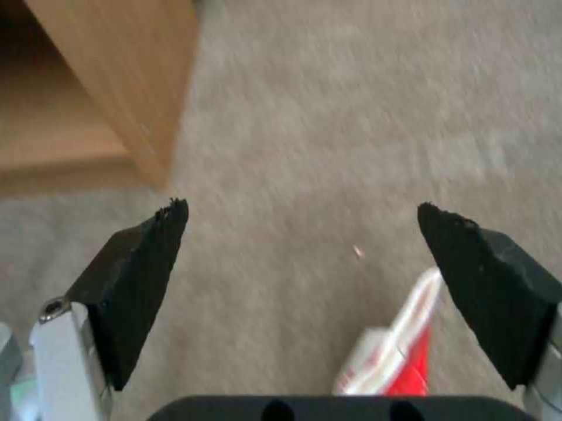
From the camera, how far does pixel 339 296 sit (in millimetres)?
324

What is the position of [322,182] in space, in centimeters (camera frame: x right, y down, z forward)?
(5.5, -2.9, 38.6)

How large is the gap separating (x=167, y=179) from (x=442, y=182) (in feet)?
1.260

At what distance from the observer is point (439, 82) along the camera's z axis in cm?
42.2

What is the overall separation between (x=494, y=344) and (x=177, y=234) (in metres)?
0.113

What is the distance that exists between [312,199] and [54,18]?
304mm

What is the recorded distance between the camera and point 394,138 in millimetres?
396

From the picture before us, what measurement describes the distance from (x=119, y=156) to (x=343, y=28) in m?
0.394

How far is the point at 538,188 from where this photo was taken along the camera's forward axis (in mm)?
338

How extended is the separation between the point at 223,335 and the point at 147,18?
0.354 meters

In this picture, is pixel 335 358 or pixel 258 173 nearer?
pixel 335 358

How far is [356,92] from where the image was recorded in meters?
0.439

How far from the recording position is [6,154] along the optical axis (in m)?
0.388

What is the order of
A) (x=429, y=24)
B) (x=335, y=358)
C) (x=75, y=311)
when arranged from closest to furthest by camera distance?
(x=75, y=311)
(x=335, y=358)
(x=429, y=24)

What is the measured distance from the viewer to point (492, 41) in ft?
1.440

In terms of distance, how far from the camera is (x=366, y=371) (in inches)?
8.58

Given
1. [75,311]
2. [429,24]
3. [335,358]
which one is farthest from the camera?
[429,24]

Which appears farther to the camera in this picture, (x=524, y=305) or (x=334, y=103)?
(x=334, y=103)

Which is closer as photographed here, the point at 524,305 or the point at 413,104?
the point at 524,305

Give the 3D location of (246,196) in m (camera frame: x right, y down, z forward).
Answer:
(-0.050, -0.016, 0.397)

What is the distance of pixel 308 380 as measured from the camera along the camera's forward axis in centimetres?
29.5

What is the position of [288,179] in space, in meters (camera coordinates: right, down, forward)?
(0.009, -0.033, 0.396)

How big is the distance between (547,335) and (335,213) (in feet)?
0.969
